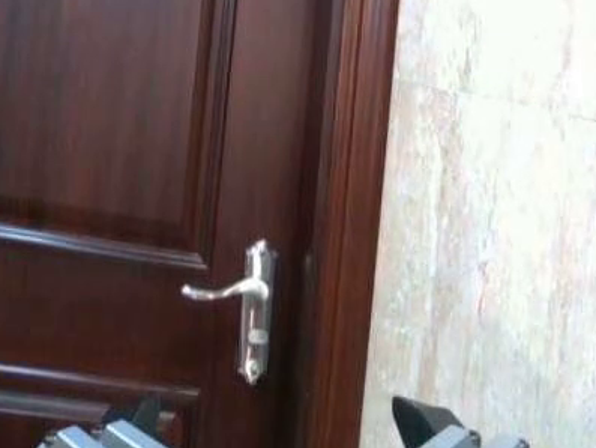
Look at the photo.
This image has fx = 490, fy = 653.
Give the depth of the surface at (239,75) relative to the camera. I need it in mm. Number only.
682
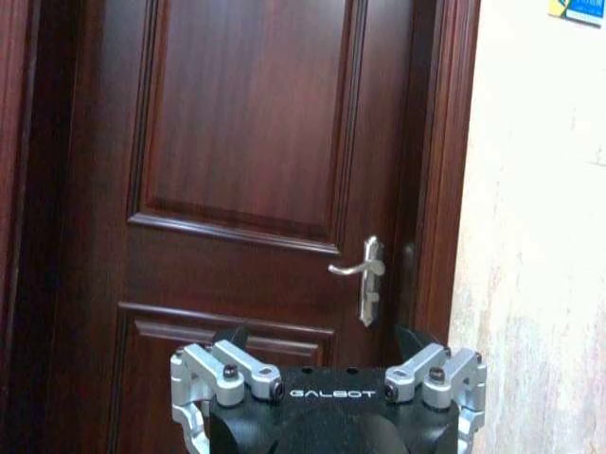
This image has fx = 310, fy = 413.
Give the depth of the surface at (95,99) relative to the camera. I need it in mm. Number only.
614
